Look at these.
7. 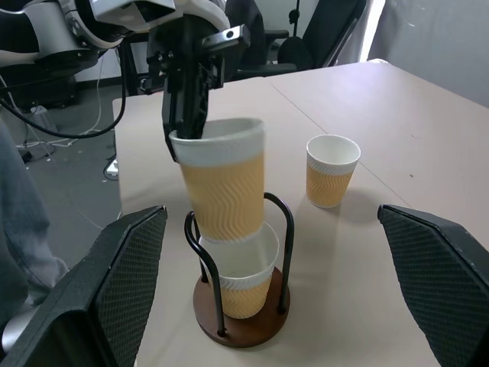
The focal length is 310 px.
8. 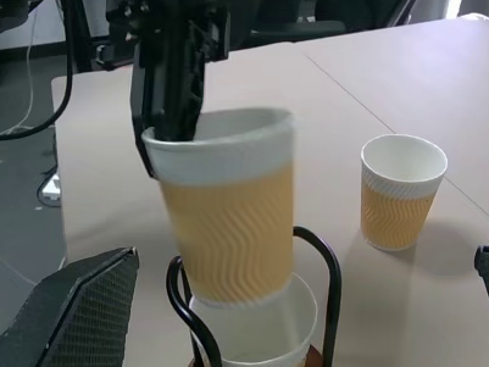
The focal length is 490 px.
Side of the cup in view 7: right.
